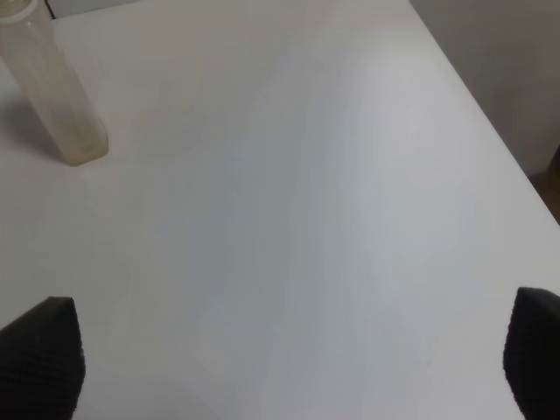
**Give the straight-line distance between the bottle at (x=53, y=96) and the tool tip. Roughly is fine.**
38 centimetres

